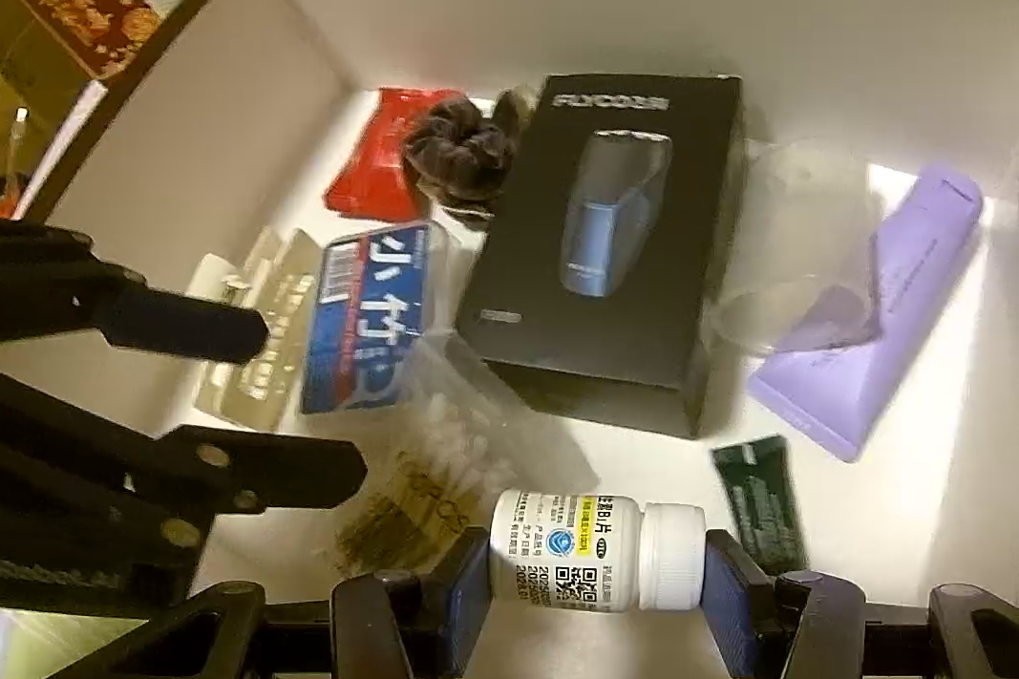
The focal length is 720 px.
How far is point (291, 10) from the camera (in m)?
0.293
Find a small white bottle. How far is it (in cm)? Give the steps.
Position in the image: (573, 551)
Endpoints: (594, 610), (600, 496)
Apparent size = √((600 − 594)² + (610 − 496)²) = 114 px
Actual size ≈ 2.1 cm
Depth = focal length × actual size / apparent size = 720 × 2.1 / 114 = 13.3 cm
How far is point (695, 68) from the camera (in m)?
0.251
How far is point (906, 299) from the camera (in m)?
0.224
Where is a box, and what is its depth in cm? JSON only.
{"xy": [594, 280], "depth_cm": 22.2}
